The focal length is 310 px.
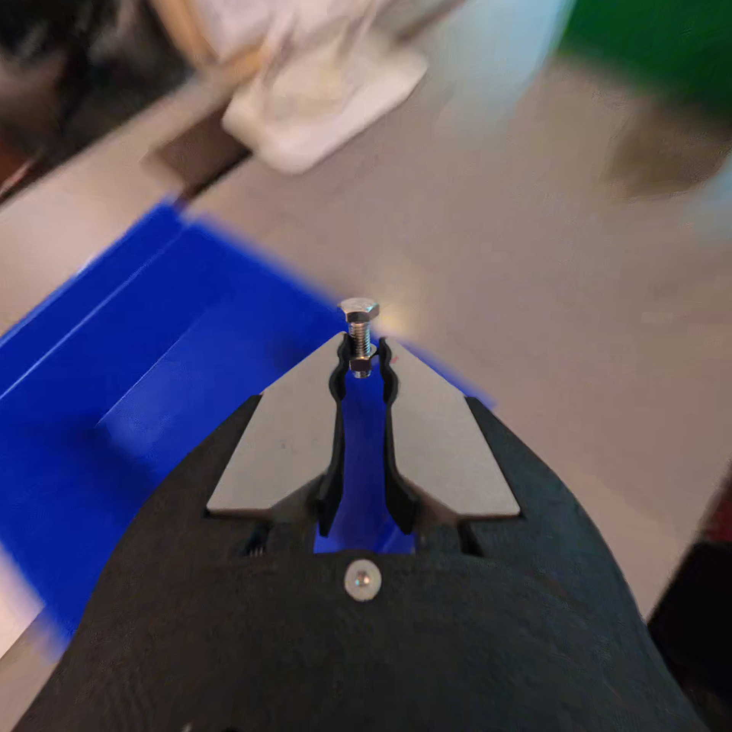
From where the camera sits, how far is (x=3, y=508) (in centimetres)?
17.7

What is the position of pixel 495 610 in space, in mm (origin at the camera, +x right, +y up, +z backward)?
(19, -37, -46)

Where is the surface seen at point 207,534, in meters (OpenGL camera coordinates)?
(-0.031, -0.033, -0.060)

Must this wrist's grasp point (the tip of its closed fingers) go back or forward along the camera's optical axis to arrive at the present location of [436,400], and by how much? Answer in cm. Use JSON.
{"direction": "back", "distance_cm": 5.9}

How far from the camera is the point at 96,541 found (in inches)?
7.77

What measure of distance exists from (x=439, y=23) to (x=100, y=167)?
0.519m

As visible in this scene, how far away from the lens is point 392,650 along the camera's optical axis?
0.140 ft

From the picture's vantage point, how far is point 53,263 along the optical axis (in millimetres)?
351

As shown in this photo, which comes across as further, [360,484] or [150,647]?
[360,484]

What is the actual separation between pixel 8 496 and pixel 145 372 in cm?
13.5

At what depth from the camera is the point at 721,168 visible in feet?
1.139

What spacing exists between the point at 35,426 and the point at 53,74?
2.571 meters

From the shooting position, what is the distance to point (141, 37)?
5.892 feet

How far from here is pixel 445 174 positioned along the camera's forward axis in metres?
0.364

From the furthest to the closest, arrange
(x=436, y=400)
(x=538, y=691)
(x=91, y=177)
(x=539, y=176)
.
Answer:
1. (x=91, y=177)
2. (x=539, y=176)
3. (x=436, y=400)
4. (x=538, y=691)

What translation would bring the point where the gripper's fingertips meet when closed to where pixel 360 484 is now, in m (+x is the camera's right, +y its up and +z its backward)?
(-0.004, -0.114, -0.105)

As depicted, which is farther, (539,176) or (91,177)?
(91,177)

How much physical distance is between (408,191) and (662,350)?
0.303 metres

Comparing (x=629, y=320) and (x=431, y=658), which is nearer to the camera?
(x=431, y=658)

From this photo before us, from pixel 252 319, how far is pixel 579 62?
549mm

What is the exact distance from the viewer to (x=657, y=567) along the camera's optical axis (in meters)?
0.230

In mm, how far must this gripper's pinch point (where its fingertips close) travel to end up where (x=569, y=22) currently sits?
554

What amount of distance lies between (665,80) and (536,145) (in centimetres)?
18.2

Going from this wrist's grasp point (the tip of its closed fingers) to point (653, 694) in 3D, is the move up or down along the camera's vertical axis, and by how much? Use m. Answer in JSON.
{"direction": "down", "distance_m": 0.060}

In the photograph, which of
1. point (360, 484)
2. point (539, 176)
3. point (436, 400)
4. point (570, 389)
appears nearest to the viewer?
point (436, 400)

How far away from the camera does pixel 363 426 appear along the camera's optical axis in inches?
10.76

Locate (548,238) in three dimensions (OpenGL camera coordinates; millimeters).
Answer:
(196, 137, -330)
